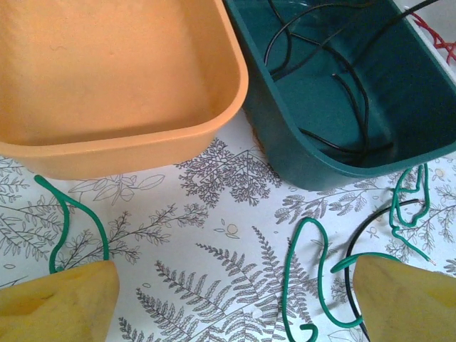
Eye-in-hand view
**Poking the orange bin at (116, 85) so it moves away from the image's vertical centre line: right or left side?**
Right.

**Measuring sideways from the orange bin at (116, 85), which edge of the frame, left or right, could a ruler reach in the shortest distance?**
Left.

